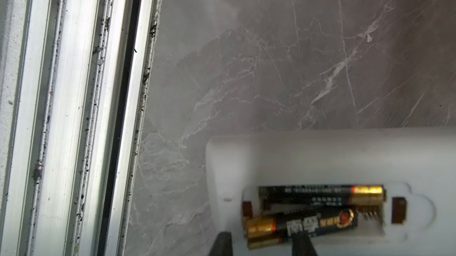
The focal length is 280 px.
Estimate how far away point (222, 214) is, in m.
0.105
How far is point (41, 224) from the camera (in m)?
0.209
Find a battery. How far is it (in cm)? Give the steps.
Location: (272, 228)
Endpoints: (246, 234), (357, 212)
Span in the image = √((357 − 246)² + (234 − 212)²) = 113 px
Actual span ≈ 4.2 cm
Distance = focal length × actual span / span in the image = 280 × 4.2 / 113 = 10.4 cm
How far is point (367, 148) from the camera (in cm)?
9.8
